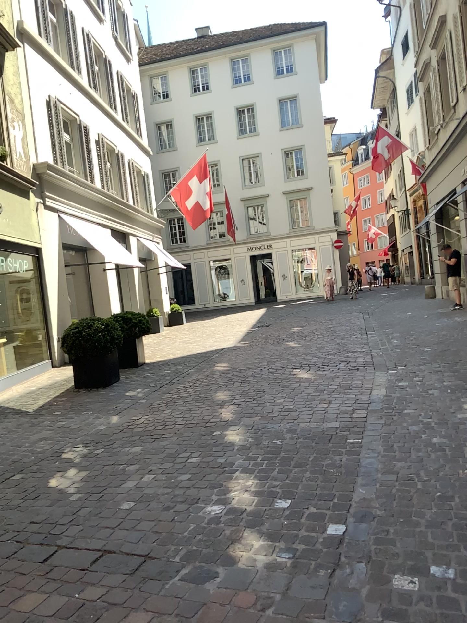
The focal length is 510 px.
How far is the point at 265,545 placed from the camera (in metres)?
2.48

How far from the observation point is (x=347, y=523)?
261cm

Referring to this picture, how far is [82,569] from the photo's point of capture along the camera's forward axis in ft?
8.06

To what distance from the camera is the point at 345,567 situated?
7.34 ft

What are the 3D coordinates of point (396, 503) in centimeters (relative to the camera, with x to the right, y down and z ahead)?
(87, 104, 277)

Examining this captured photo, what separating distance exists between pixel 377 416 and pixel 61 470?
2.61 meters

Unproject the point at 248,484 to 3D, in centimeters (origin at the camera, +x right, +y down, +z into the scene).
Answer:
(9, 109, 323)

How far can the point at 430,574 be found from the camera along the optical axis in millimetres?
2135

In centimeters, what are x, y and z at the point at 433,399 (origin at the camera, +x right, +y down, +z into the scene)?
(181, 81, 469)

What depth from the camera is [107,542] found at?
269cm

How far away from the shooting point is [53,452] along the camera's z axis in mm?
4473

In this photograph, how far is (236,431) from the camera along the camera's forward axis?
4410 mm

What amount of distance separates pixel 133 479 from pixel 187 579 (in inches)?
53.8

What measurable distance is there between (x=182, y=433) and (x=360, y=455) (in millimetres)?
1651

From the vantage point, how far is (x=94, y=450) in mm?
4375
